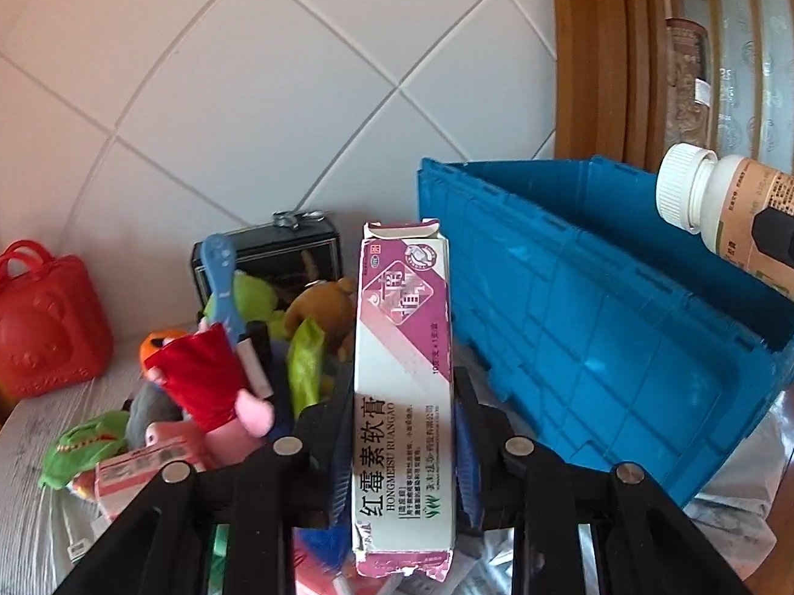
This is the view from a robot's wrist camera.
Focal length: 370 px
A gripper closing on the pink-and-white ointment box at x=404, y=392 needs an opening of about 2.6 centimeters.
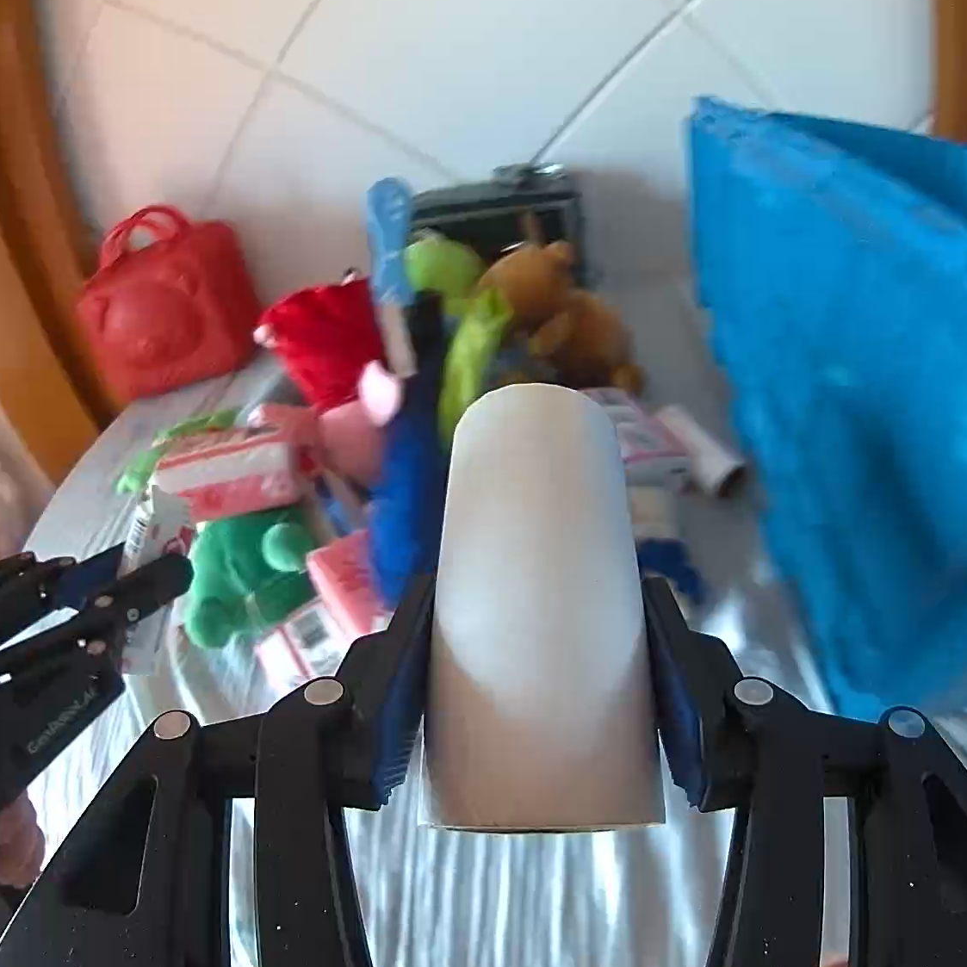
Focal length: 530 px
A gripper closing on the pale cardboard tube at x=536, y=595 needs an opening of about 4.1 centimeters.
